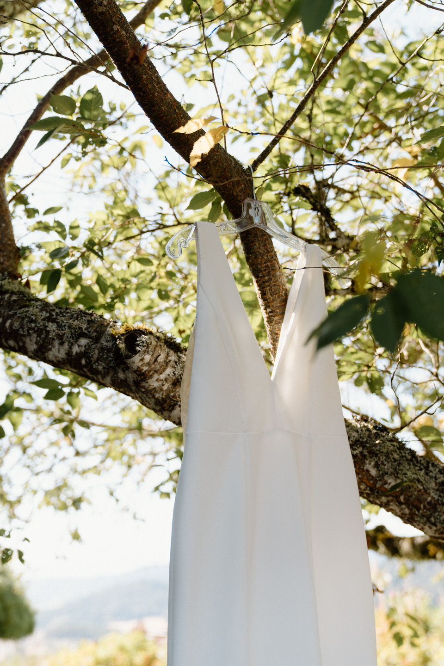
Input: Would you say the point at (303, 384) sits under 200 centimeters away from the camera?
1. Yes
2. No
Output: 1
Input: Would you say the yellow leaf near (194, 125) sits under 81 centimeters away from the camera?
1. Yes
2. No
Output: 2
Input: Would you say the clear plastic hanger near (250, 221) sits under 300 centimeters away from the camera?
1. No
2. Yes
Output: 2
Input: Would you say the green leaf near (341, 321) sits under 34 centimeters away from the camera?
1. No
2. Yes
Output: 1
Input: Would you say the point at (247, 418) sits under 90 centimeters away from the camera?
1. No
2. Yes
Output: 1
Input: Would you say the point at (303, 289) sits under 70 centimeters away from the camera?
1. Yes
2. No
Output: 2
